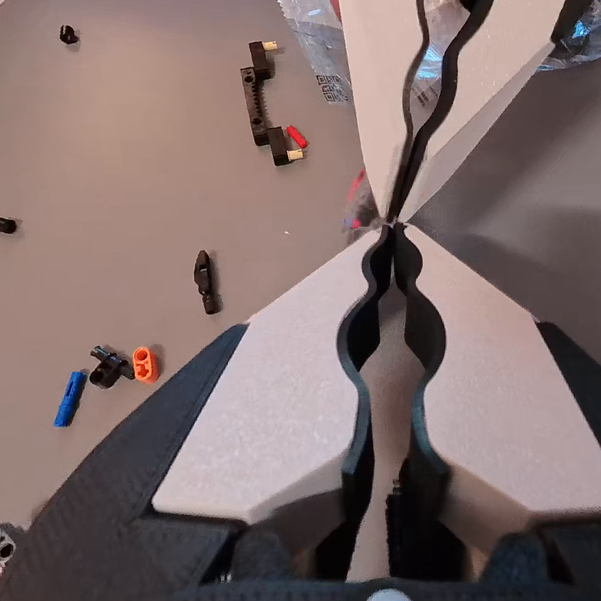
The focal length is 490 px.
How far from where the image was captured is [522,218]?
0.242 metres

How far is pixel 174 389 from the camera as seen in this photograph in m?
0.087

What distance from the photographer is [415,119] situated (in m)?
0.261

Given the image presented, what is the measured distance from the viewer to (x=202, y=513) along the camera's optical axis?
0.223 feet

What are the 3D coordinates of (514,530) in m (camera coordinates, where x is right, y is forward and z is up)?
(0.028, 0.060, -0.029)

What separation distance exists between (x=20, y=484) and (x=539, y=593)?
23.6 centimetres

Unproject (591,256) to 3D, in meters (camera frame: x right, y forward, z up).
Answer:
(0.151, 0.228, 0.023)

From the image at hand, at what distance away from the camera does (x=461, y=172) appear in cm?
25.8

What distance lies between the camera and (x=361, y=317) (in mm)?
100

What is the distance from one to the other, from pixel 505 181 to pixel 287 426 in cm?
22.5

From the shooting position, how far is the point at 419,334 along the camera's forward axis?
10.2 centimetres

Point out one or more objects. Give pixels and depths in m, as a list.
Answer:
- orange connector (144, 364): 0.240 m
- blue pin (69, 397): 0.241 m
- grey table (92, 171): 0.293 m

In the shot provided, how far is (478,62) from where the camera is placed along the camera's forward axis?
0.121 m
